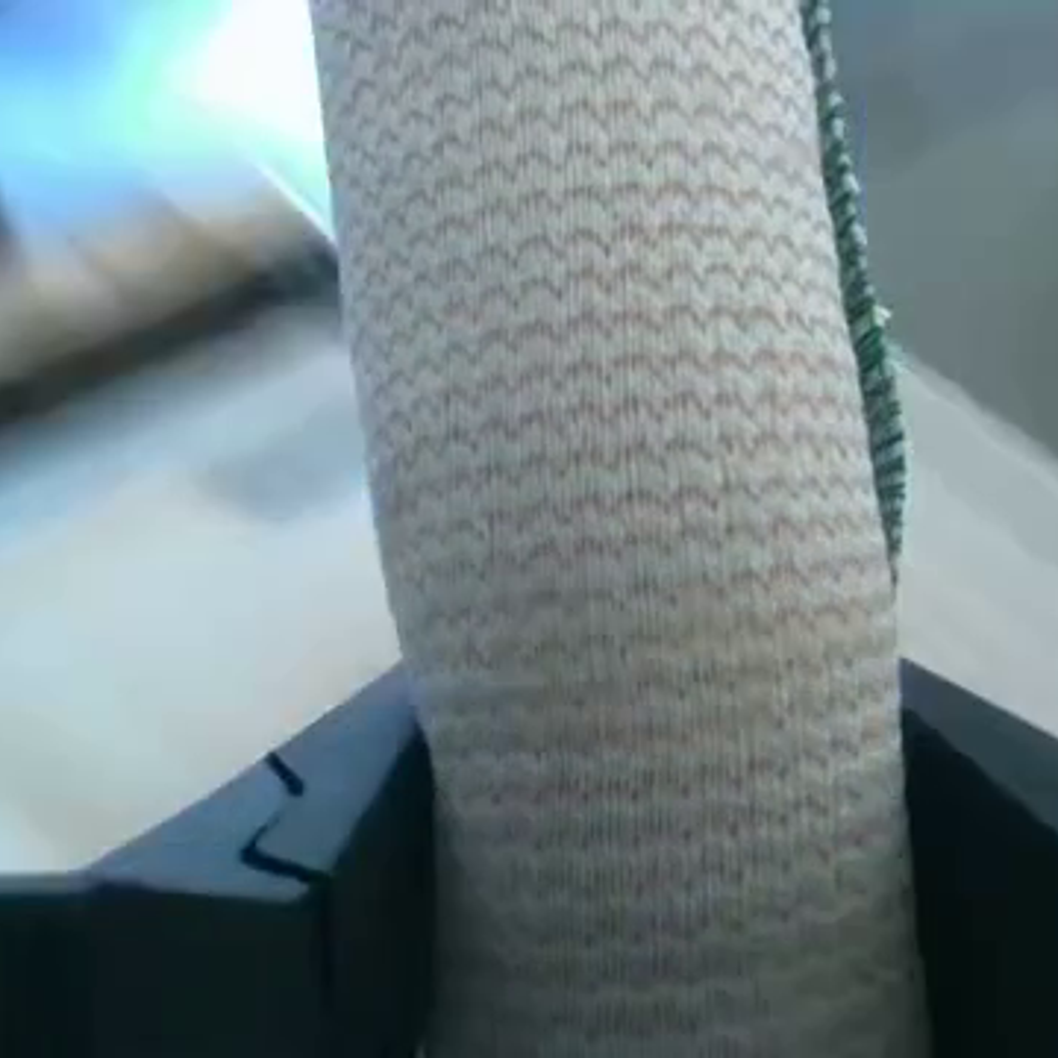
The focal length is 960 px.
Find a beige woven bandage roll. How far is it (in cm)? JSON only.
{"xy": [630, 442], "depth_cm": 7.2}
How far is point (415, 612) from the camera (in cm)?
7.8
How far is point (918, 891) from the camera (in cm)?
8.4
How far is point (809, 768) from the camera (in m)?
0.074
